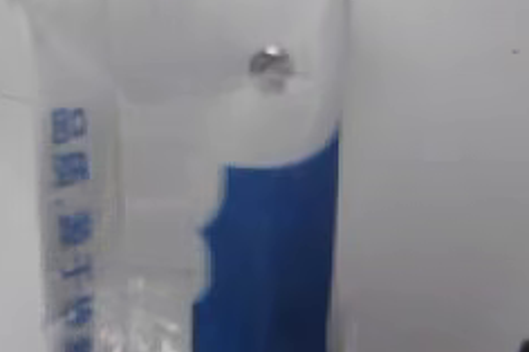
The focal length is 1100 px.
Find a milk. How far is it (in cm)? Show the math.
Pixel: (184, 218)
Opposite edges: (40, 205), (338, 212)
Size in the image = sqrt((338 - 40)^2 + (212 - 205)^2) = 298 px
True size: about 3.3 cm
Depth = focal length * true size / size in the image = 1100 * 3.3 / 298 = 12.2 cm
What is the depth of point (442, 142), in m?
0.21
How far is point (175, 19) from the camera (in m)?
0.11
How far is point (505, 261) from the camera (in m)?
0.22
